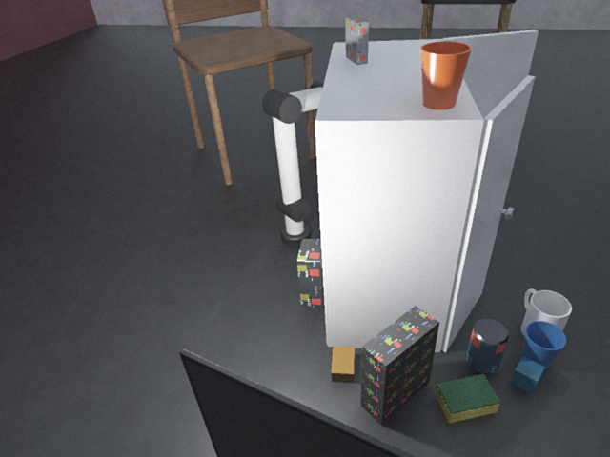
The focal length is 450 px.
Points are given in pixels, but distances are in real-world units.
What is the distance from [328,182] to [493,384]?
23.73 inches

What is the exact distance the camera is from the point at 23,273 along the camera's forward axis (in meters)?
1.41

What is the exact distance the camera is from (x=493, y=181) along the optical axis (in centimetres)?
87.3

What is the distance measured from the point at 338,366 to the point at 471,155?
55.2 centimetres

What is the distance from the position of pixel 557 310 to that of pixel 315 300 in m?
0.59

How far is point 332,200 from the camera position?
0.85 m

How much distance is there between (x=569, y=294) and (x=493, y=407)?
1.507 feet

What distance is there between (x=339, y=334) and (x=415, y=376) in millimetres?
212

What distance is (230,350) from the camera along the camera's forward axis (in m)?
1.12

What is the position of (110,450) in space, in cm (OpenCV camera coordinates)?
(-40.7, 46.5, 93.6)

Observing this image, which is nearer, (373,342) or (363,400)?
(373,342)

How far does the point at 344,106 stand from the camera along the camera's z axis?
2.644 ft

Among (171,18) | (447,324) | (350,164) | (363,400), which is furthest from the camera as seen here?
(171,18)

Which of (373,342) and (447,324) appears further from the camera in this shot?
(447,324)

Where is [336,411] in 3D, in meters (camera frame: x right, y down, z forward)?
(0.069, 0.399, 0.974)

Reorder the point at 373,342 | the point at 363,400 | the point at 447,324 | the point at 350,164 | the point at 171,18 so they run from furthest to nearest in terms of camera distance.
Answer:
1. the point at 171,18
2. the point at 447,324
3. the point at 363,400
4. the point at 373,342
5. the point at 350,164

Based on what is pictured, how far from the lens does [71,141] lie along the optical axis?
7.214 feet

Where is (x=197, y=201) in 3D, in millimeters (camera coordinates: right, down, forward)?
(-404, -102, 1690)

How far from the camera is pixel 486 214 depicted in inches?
36.47

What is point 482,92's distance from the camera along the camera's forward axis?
47.10 inches

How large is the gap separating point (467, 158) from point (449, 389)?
0.50 metres

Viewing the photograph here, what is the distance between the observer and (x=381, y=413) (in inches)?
36.11
